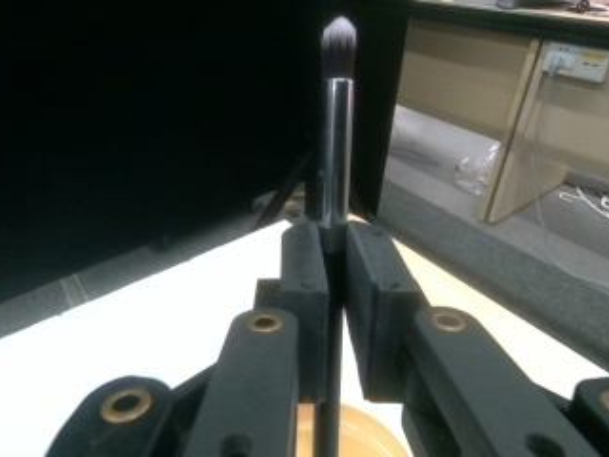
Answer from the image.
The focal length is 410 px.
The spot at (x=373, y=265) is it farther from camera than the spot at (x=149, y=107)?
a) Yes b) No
b
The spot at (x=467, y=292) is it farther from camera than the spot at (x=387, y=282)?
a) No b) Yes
b
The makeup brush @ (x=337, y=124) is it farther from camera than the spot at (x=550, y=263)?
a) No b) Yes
a
